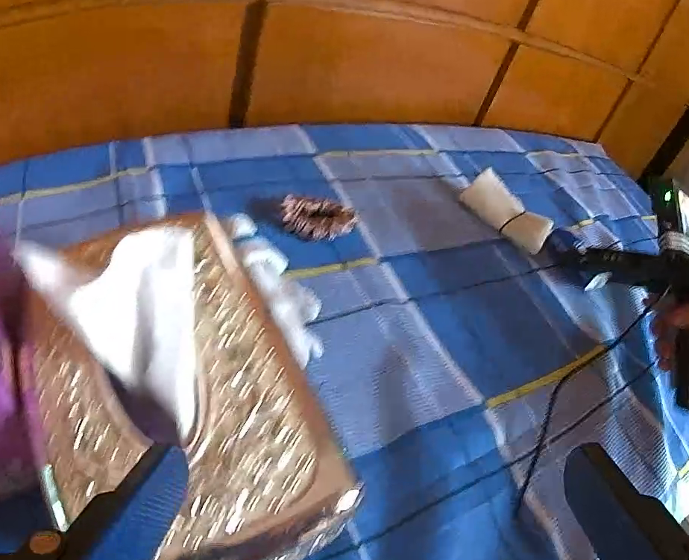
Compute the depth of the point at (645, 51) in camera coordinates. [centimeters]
Somewhere near 68.4 centimeters.
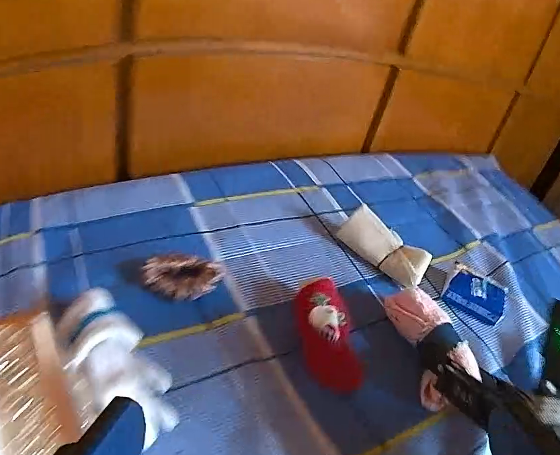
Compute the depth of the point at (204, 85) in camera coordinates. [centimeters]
Somewhere near 45.6 centimeters.
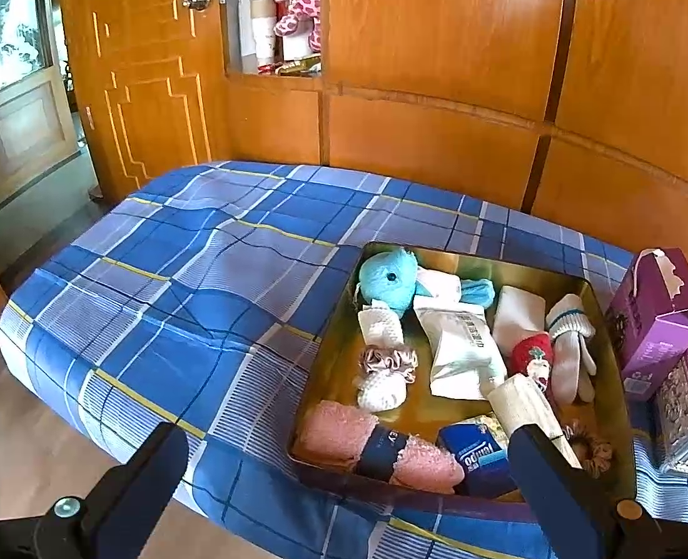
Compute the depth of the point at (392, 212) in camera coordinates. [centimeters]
Somewhere near 57.7 centimeters.
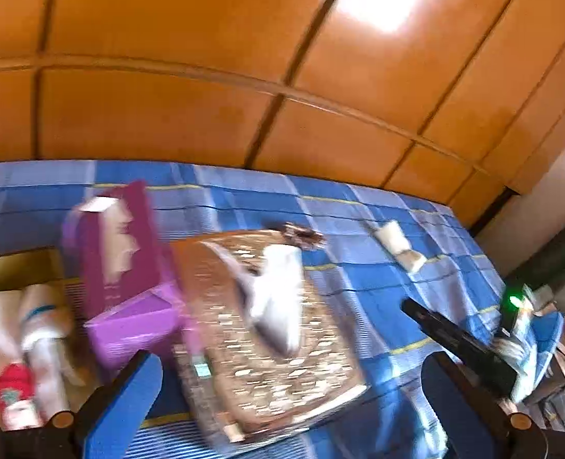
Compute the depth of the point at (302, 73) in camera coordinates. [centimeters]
Somewhere near 47.5 centimeters.
